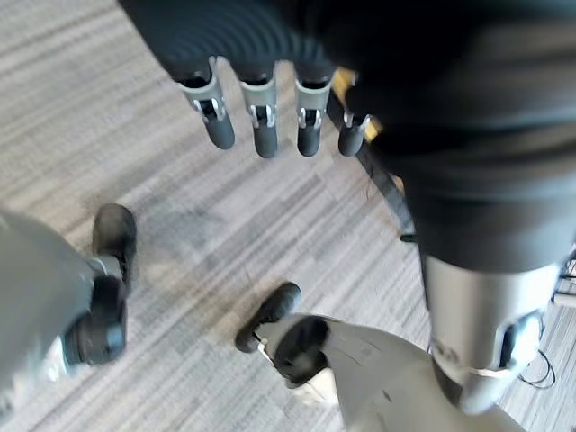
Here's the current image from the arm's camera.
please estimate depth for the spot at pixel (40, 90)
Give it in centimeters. 52.4
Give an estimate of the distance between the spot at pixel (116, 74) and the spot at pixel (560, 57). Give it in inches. 29.0
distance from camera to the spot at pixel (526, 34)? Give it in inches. 1.7
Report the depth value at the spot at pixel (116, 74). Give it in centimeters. 58.1
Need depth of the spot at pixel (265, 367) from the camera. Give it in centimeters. 66.1
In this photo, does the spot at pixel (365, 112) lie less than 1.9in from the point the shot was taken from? no
